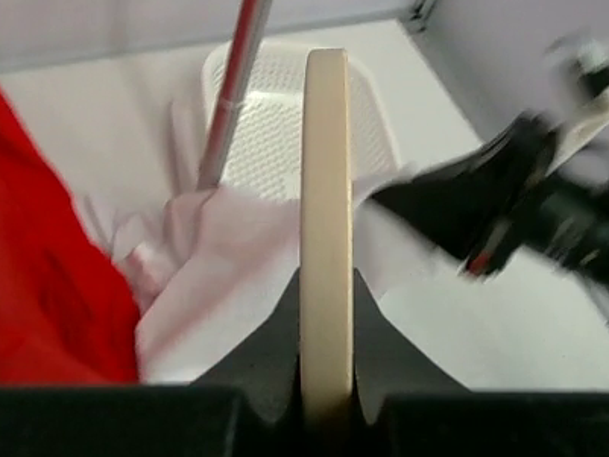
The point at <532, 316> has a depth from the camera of 31.9 inches.
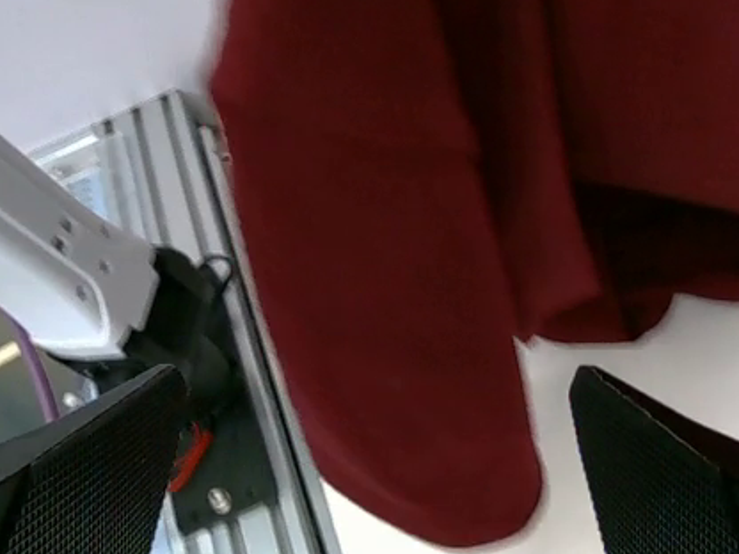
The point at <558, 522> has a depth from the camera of 16.0 inches.
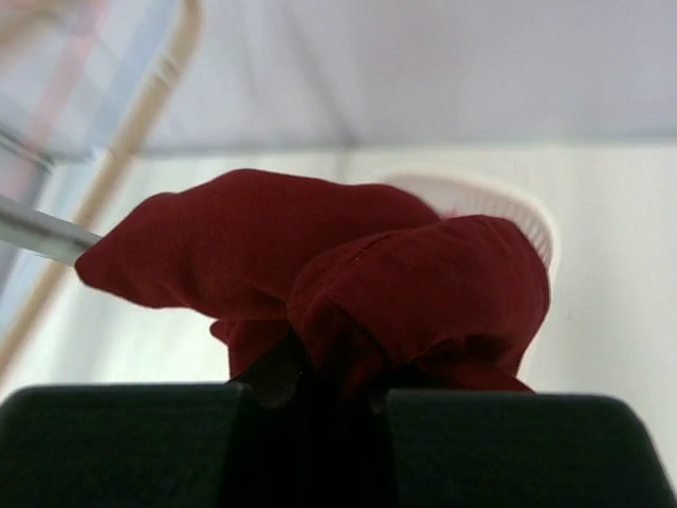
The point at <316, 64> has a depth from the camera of 19.6 inches.
